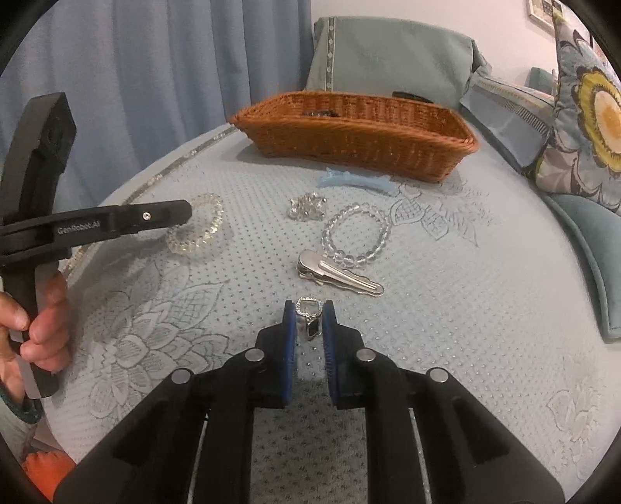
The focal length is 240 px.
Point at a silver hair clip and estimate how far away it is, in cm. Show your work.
Location: (338, 273)
Endpoints: (297, 261), (381, 285)
Span in pixels = √((381 - 297)² + (285 - 261)²) = 87 px
Physical span ≈ 5.5 cm
Distance from the camera = focal length · physical span / span in pixels = 240 · 5.5 / 87 = 15.2 cm
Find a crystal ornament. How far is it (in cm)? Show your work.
Location: (307, 207)
Endpoints: (290, 206), (326, 206)
Span in pixels = 326 - 290 = 36 px
Physical span ≈ 3.3 cm
Distance from the camera = focal length · physical span / span in pixels = 240 · 3.3 / 36 = 22.0 cm
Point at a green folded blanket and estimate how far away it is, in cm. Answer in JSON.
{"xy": [388, 54], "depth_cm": 77.2}
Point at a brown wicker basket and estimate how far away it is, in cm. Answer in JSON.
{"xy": [361, 132], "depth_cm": 20.3}
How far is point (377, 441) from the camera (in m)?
0.04
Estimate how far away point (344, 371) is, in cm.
7.5
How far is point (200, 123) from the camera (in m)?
0.60
